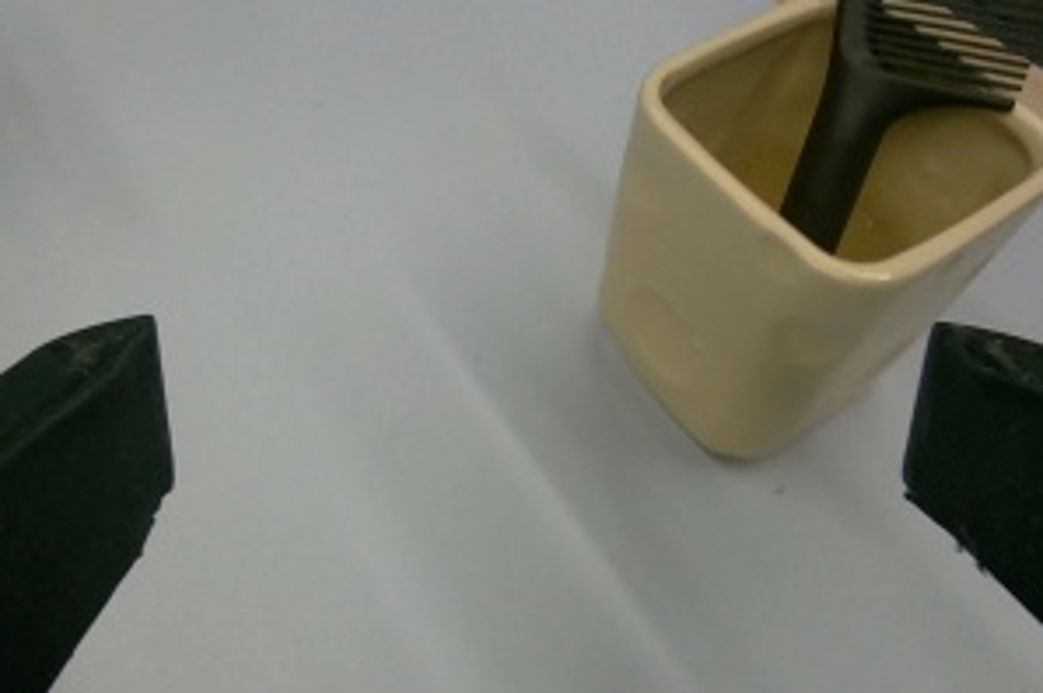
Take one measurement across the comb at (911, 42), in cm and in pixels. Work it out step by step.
Physical span ≈ 4.7 cm
Opposite edges: (837, 12), (1018, 86)
Span in the image = sqrt((1018 - 837)^2 + (86 - 12)^2) = 196 px
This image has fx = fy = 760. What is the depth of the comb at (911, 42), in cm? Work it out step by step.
Depth = focal length * physical span / span in the image = 760 * 4.7 / 196 = 18.2 cm
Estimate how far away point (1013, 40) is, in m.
0.183
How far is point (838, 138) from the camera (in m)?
0.202
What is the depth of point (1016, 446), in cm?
7.3
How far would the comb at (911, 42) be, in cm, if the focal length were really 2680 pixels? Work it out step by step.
Depth = focal length * physical span / span in the image = 2680 * 4.7 / 196 = 64.3 cm
